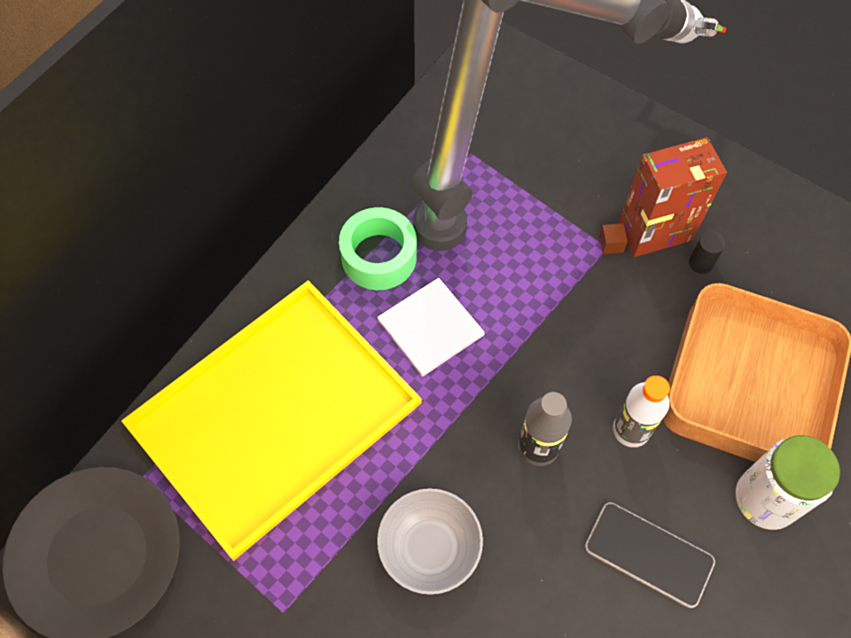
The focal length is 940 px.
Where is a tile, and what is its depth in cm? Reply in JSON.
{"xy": [430, 326], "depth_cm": 132.7}
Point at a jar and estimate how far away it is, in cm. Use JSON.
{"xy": [787, 482], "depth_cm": 109.3}
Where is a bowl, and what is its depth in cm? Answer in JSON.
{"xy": [430, 541], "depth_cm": 120.0}
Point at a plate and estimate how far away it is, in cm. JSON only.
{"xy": [90, 554], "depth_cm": 119.1}
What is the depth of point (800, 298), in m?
1.361
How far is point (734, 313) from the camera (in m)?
1.347
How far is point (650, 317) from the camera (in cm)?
134.6
